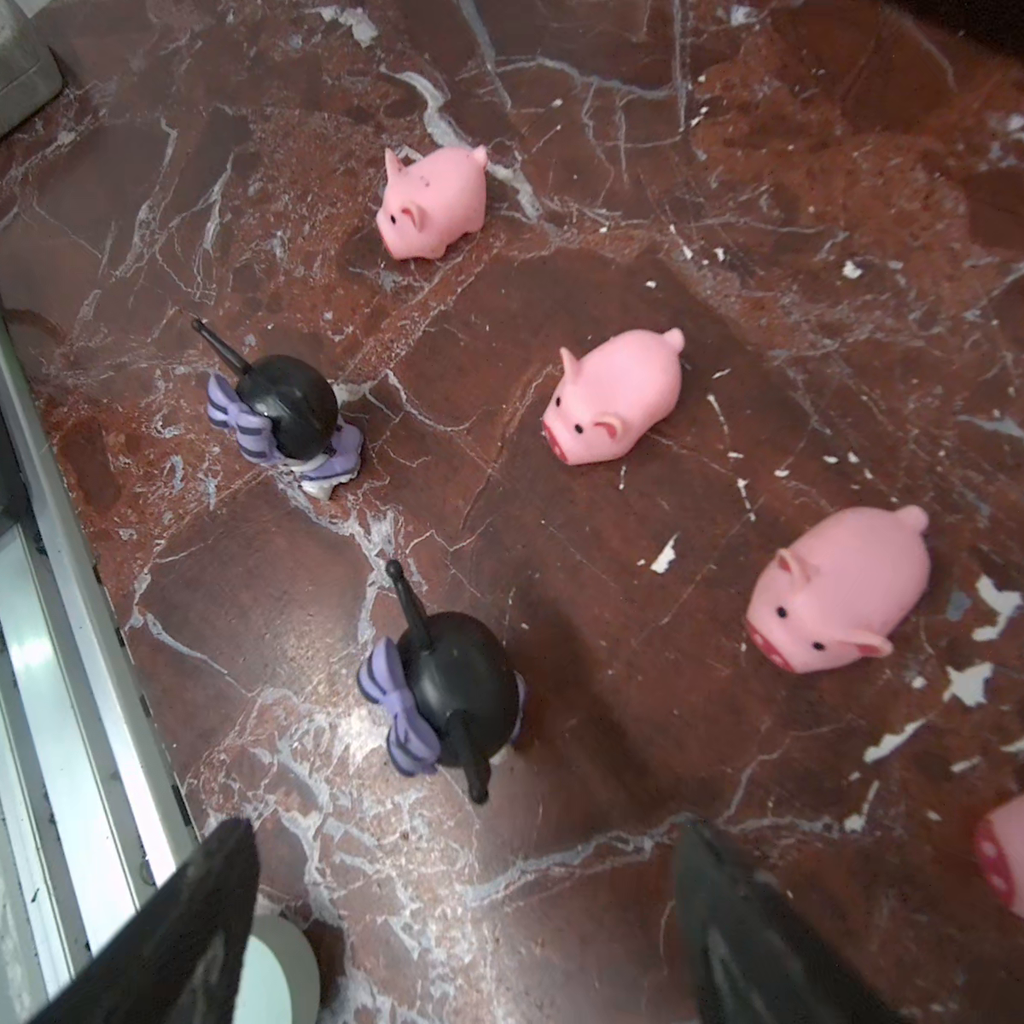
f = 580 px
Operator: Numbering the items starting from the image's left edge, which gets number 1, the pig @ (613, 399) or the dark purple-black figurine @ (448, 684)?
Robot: The dark purple-black figurine.
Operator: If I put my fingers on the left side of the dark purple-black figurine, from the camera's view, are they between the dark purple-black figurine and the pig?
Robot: No.
